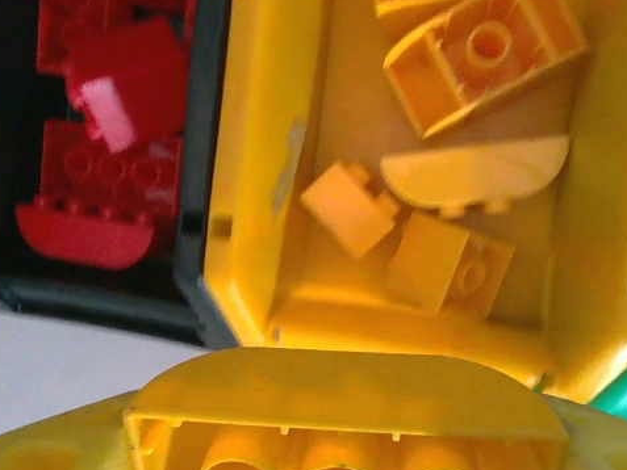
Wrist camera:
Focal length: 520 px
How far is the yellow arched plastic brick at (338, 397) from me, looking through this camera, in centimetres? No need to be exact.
Approximately 7 cm.
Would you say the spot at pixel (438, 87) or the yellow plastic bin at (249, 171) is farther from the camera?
The spot at pixel (438, 87).
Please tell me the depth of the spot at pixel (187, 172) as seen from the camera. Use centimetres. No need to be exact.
Approximately 15 cm.
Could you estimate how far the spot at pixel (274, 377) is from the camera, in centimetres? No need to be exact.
Approximately 8 cm.
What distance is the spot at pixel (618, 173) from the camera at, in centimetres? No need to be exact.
Approximately 14 cm.
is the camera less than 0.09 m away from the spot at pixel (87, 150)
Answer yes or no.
No.
